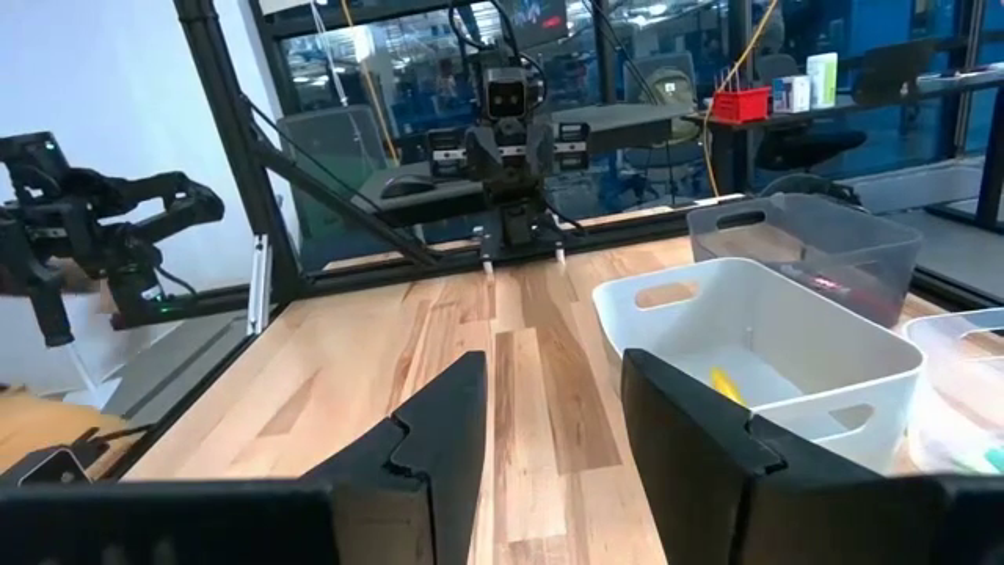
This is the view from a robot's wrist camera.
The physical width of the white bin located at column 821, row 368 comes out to 9.3 centimetres.
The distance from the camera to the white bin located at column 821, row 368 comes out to 34.4 centimetres.
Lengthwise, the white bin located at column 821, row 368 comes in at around 21.5 centimetres.
